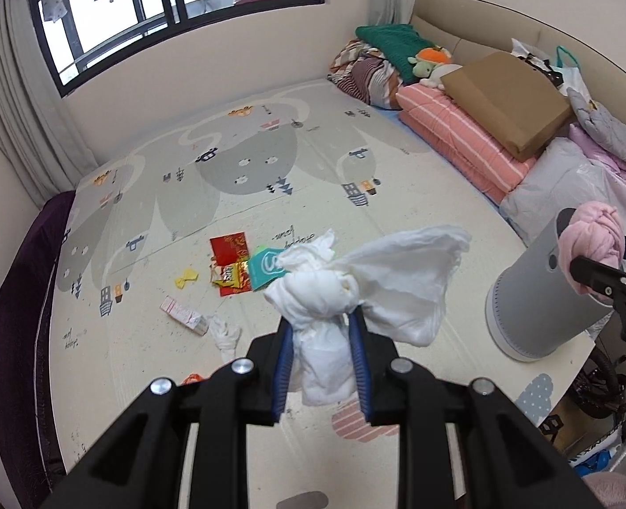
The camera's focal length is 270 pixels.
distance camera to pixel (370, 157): 86.4 cm
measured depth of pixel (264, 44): 108.9 cm
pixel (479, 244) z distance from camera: 64.4 cm
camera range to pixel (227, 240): 62.4 cm
